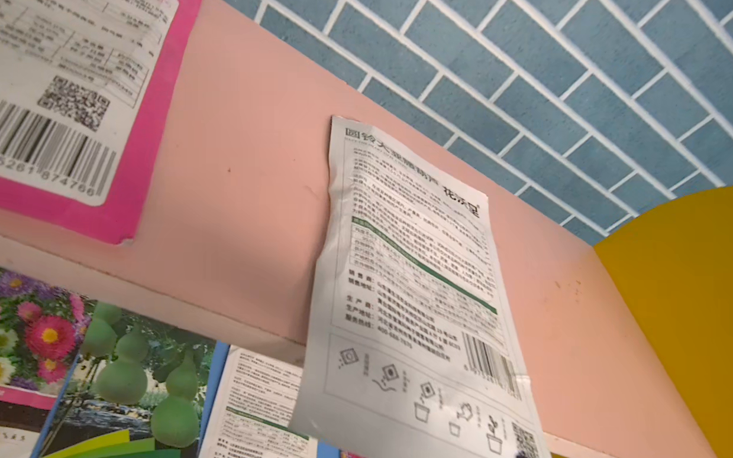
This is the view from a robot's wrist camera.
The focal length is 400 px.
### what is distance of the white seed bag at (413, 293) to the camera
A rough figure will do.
17 centimeters

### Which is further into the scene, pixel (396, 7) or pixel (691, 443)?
Pixel (396, 7)

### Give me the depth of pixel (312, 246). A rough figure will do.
15 centimeters

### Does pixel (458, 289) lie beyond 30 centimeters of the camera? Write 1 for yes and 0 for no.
0

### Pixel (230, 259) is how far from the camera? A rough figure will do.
13 centimeters

